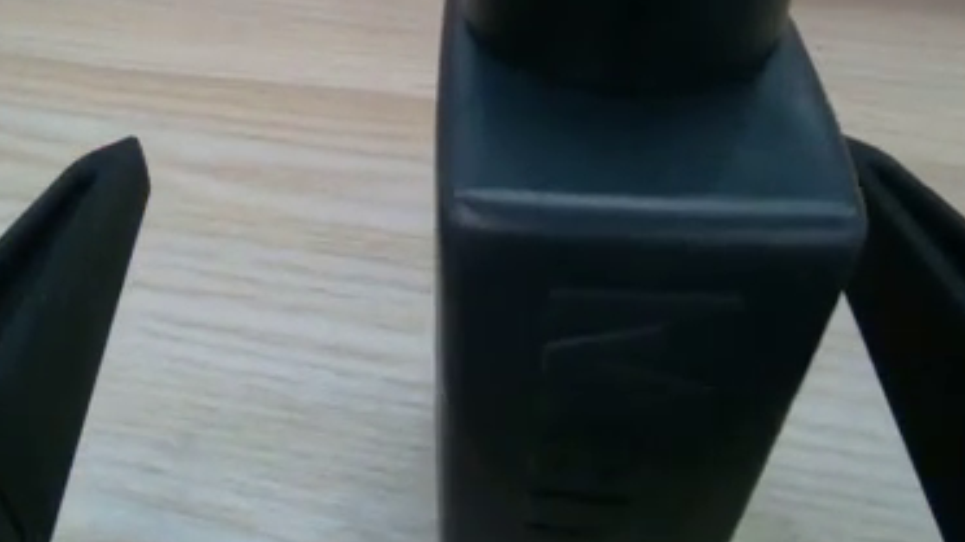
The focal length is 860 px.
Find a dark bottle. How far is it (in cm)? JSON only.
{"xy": [657, 224], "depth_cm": 6.6}
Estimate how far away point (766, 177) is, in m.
0.068
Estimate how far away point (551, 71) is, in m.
0.076
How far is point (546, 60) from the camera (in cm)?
7.5
